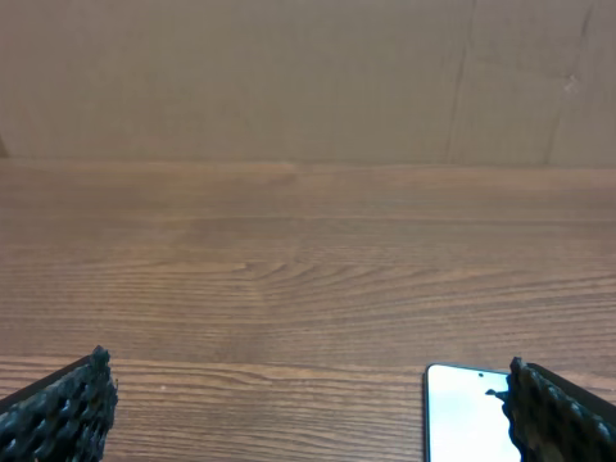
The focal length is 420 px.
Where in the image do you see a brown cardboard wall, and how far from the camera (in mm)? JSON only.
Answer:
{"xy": [286, 77], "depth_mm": 565}

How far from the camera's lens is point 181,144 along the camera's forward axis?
0.622 m

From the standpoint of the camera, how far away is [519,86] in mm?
552

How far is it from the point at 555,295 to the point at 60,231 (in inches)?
19.90

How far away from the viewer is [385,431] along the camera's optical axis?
25.8cm

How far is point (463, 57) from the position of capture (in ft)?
1.765

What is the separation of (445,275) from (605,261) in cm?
16.6

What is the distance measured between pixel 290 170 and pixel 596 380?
1.406ft

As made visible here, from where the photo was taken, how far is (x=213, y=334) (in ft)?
1.086

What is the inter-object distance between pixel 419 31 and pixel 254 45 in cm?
21.2

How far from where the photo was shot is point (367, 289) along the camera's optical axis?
1.229ft

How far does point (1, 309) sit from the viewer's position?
0.356 meters

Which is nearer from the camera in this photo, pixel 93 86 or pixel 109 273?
pixel 109 273

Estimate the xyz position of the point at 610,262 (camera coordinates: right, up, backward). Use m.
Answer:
(0.298, -0.031, -0.403)

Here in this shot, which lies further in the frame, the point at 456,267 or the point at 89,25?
the point at 89,25

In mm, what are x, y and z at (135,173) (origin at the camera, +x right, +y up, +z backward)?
(-244, 81, -591)

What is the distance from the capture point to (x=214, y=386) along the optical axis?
0.289m

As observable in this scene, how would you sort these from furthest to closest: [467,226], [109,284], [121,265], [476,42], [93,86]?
[93,86]
[476,42]
[467,226]
[121,265]
[109,284]
